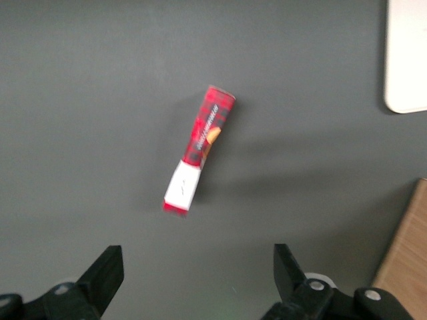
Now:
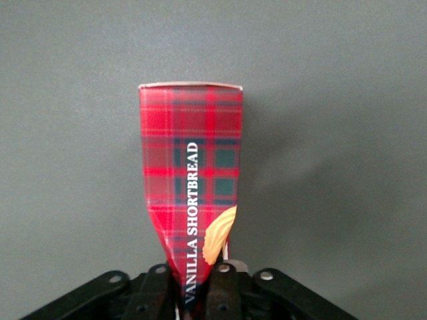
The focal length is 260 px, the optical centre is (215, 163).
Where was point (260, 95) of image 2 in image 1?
[237, 97]
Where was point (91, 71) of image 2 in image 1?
[171, 65]
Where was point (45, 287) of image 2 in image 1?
[115, 154]
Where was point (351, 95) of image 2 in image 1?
[272, 108]
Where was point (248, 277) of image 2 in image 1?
on the gripper
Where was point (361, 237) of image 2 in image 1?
[261, 169]
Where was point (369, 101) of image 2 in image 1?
[278, 113]
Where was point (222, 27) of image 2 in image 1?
[230, 66]
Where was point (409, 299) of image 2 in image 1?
[273, 202]
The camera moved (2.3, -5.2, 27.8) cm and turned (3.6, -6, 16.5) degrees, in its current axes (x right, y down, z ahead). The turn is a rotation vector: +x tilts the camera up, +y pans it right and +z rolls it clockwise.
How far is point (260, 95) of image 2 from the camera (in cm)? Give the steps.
Same point in image 1: (237, 97)
Lens distortion: small
With the camera's turn undone = (237, 97) rotated by (-3.6, 6, -16.5) degrees = (246, 106)
Disparity in x = 246 − 260 = -14 px
Pixels from centre = 246 − 215 = 31 px
Depth = (focal length × move right − pixels from centre × move ahead) / disparity = (260 × 2.3 − 31 × 27.8) / (-14) = (598 − 861.8) / (-14) = -263.8 / (-14) = 18.8 cm
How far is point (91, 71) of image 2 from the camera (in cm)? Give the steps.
Same point in image 1: (171, 65)
Lens distortion: small
With the camera's turn undone = (171, 65) rotated by (-3.6, 6, -16.5) degrees = (176, 97)
Disparity in x = 176 − 91 = 85 px
Pixels from centre = 176 − 215 = -39 px
Depth = (focal length × move right − pixels from centre × move ahead) / disparity = (260 × 2.3 − (-39) × 27.8) / 85 = (598 − (-1084.2)) / 85 = 1682.2 / 85 = 19.8 cm
